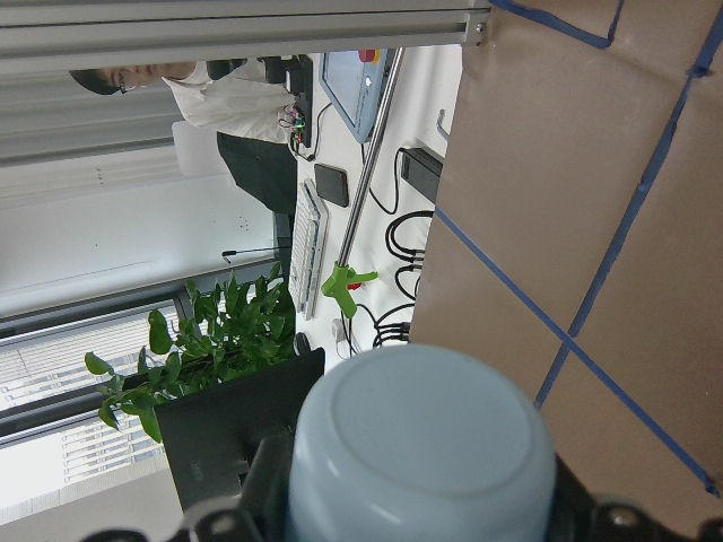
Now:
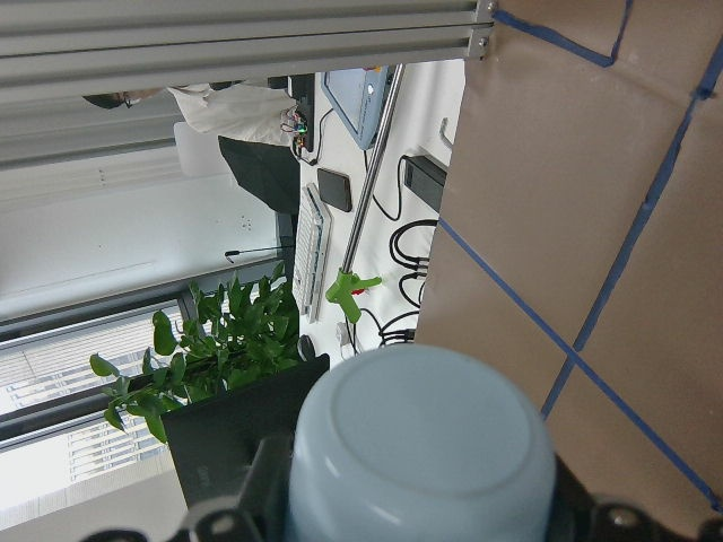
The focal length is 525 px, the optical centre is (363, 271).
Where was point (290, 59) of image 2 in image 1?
[288, 38]
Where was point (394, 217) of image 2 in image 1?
[391, 210]
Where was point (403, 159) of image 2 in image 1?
[400, 152]
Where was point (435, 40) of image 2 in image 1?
[433, 23]
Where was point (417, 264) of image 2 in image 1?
[413, 256]
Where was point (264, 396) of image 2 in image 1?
[259, 390]
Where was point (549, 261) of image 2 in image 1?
[545, 247]
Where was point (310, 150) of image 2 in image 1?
[307, 146]
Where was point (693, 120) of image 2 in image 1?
[688, 99]
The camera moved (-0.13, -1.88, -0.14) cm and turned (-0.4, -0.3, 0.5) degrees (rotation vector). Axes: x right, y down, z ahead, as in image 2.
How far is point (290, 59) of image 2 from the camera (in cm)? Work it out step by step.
In image 1: (288, 38)
Lens distortion: small
Corrected for the turn = (288, 38) rotated by (0.4, 0.3, -0.5) degrees = (289, 34)
Parallax in y = 34 − 59 = -25 px
Pixels from centre = 34 − 271 = -237 px
Depth = (focal length × move down − pixels from centre × move ahead) / parallax = (525 × (-1.88) − (-237) × (-0.14)) / (-25) = (-987 − 33.18) / (-25) = -1020.18 / (-25) = 40.8 cm
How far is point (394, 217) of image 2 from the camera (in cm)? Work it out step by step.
In image 1: (391, 210)
Lens distortion: small
Corrected for the turn = (391, 210) rotated by (0.4, 0.3, -0.5) degrees = (393, 206)
Parallax in y = 206 − 217 = -11 px
Pixels from centre = 206 − 271 = -65 px
Depth = (focal length × move down − pixels from centre × move ahead) / parallax = (525 × (-1.88) − (-65) × (-0.14)) / (-11) = (-987 − 9.1) / (-11) = -996.1 / (-11) = 90.6 cm
